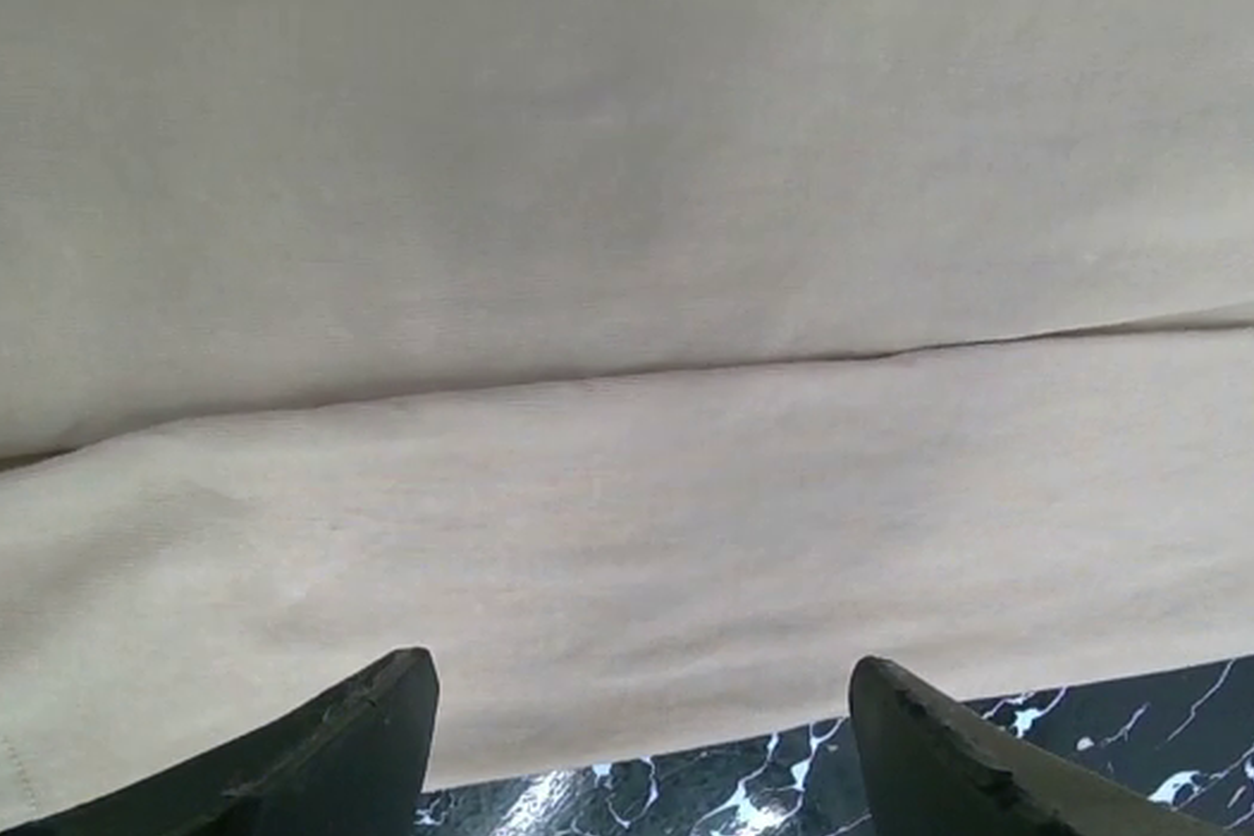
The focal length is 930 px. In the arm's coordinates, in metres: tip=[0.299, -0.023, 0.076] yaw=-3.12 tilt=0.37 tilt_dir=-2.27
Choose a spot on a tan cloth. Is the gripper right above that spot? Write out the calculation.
Tan cloth: pixel (232, 192)
Going straight down, the gripper lands at: (571, 479)
Error right in the picture: about -0.055 m
Error up in the picture: about 0.063 m
Picture right, in the arm's axes = (cos(yaw), sin(yaw)) = (cos(-3.12), sin(-3.12)) = (-1.000, -0.022)
Picture up, in the arm's axes = (-sin(yaw), cos(yaw)) = (0.022, -1.000)
Move = error right * picture right + error up * picture up = -0.055 * (-1.000, -0.022) + 0.063 * (0.022, -1.000) = (0.056, -0.062) m
Target = tip + move = (0.299, -0.023) + (0.056, -0.062) = (0.355, -0.085) m
Distance to move = sqrt(0.056^2 + (-0.062)^2) = 0.084 m
Lined up (within 0.02 m)? 0.084 >= 0.02, so no
